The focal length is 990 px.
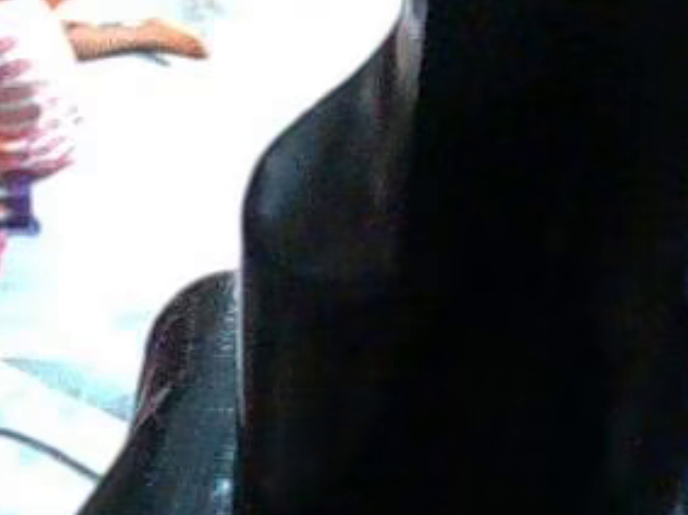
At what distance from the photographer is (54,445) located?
108.8 centimetres

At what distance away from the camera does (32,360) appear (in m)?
1.194

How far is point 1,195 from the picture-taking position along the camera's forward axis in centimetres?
145.1

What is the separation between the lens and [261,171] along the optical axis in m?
0.062

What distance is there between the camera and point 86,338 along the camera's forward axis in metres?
1.243

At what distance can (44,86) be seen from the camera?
1.451 metres
